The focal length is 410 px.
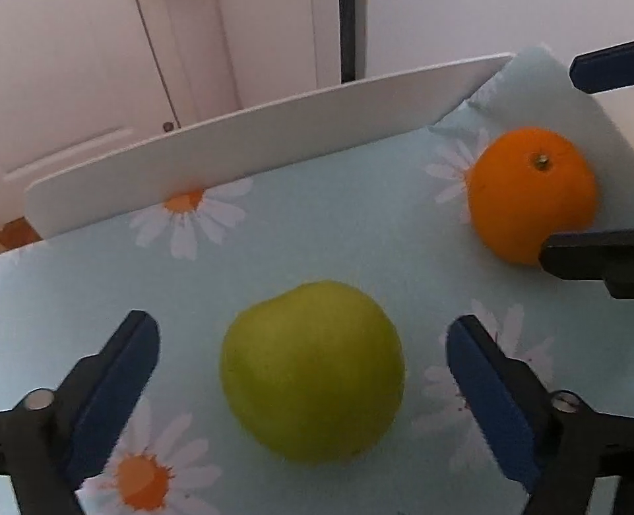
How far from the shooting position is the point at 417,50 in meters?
0.25

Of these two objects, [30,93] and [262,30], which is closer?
[262,30]

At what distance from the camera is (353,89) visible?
172mm

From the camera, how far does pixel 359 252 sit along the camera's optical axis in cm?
16.9

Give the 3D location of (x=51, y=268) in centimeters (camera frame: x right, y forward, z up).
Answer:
(-12.8, 16.8, -0.9)

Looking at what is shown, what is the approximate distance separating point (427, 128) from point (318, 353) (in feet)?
0.50

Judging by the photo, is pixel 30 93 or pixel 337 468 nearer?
pixel 337 468

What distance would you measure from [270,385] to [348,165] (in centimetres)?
12.5

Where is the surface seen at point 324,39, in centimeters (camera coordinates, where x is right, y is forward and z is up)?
(0.5, 22.4, 13.3)

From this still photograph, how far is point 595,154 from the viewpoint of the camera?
14.4cm

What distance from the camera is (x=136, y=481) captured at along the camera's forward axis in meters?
0.12

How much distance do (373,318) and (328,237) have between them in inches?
2.80

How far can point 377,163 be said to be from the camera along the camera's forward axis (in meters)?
0.19

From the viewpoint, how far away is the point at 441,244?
0.17m

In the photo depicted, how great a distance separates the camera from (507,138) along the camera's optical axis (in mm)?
147

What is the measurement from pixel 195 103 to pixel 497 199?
110.5 centimetres

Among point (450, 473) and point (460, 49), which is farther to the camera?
point (460, 49)

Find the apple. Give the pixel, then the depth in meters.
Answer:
(311, 372), 0.097 meters
